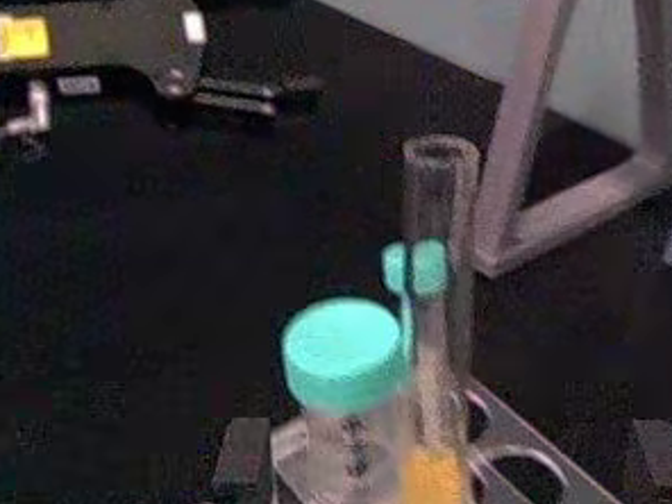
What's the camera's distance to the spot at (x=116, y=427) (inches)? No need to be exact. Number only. 16
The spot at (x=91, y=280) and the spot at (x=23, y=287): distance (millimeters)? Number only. 35
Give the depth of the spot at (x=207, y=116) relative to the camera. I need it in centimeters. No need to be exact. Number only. 41
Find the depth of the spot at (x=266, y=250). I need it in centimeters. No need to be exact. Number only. 50
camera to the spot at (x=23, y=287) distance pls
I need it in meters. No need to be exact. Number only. 0.49
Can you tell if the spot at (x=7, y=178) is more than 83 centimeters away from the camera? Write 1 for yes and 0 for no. 0
